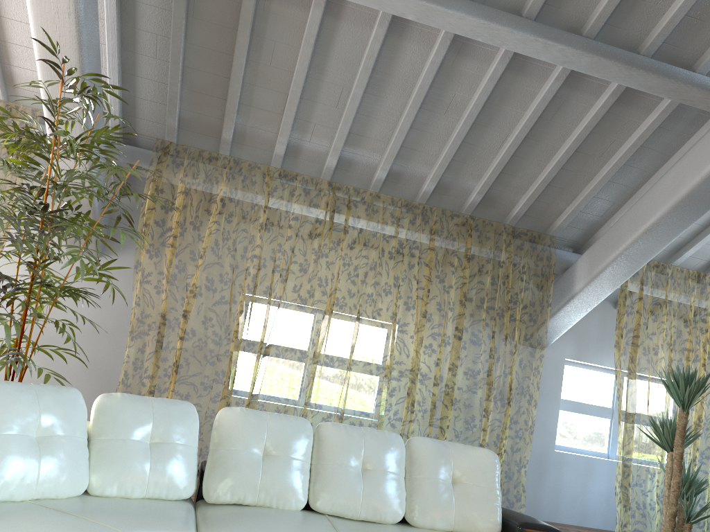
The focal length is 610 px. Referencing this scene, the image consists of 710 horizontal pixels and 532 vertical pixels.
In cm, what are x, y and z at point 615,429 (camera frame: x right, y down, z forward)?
(273, 172, 646)

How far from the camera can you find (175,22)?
13.3 feet

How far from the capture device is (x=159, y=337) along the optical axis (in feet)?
48.6

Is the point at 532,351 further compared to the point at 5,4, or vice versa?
the point at 532,351

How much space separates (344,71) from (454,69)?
768 mm

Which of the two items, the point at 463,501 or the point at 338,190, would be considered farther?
the point at 338,190

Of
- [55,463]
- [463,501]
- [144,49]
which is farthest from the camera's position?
[144,49]

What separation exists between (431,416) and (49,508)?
12.0 meters

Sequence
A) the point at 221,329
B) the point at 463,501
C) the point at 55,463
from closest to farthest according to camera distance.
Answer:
1. the point at 55,463
2. the point at 463,501
3. the point at 221,329

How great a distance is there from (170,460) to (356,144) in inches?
118

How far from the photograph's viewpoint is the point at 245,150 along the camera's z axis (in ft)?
16.5

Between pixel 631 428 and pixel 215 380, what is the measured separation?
15.6m

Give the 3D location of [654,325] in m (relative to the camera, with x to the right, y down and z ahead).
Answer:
(5.59, 1.11, 11.49)

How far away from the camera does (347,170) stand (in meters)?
5.15

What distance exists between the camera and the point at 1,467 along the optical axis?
2.17 metres

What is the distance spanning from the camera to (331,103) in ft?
15.1

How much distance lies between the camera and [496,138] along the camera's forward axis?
15.7ft

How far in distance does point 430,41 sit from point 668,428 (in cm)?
317

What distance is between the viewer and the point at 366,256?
36.4ft

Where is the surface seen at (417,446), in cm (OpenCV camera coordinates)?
(32, 91, 311)

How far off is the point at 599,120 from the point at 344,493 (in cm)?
326

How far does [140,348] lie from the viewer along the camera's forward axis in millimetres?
10531

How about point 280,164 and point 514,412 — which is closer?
point 280,164
